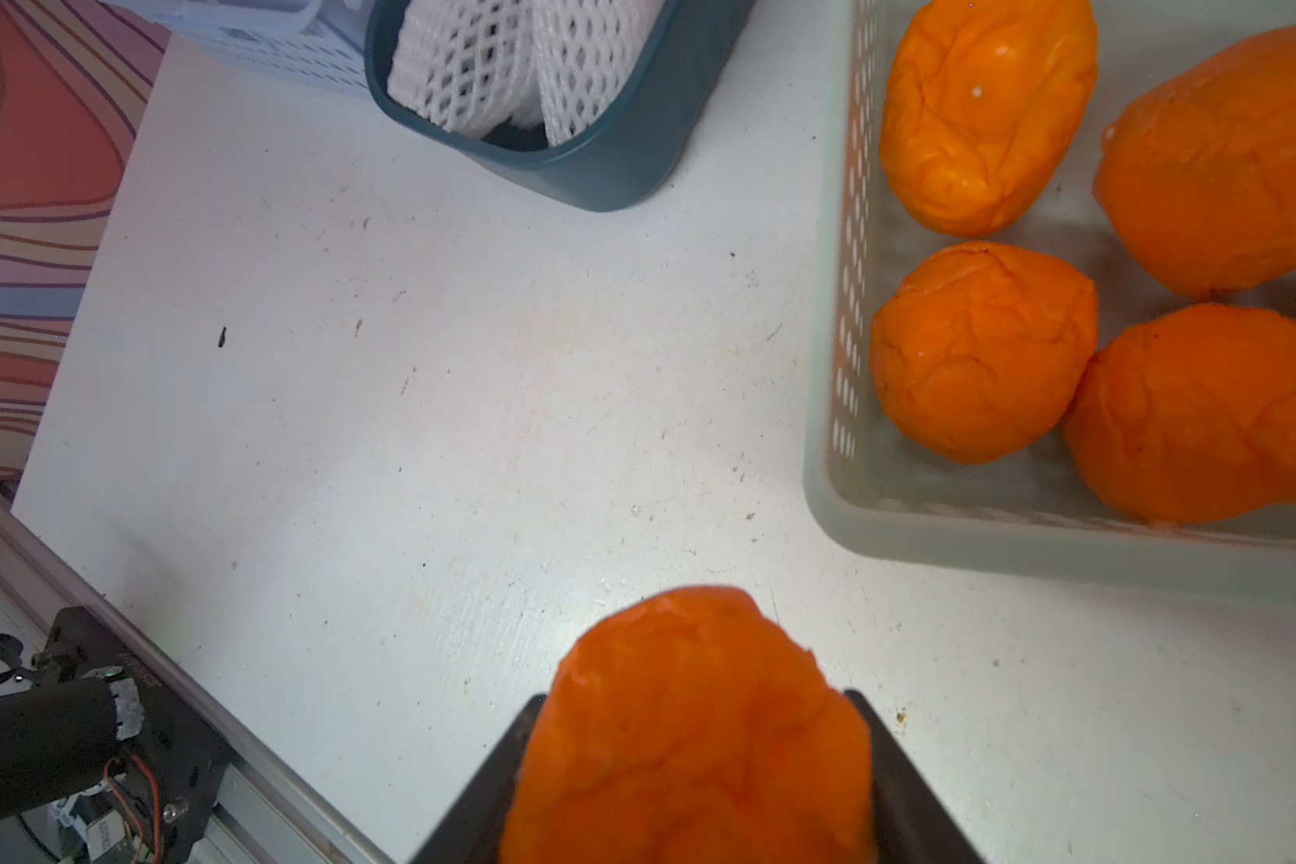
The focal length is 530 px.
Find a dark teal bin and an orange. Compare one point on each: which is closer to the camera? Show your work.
Dark teal bin: at (619, 158), depth ~ 23.1 cm
Orange: at (995, 60), depth ~ 17.2 cm
Compare the depths: 17.2 < 23.1
Closer to the camera: orange
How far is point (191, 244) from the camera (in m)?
0.397
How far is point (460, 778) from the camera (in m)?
0.263
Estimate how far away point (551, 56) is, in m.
0.211
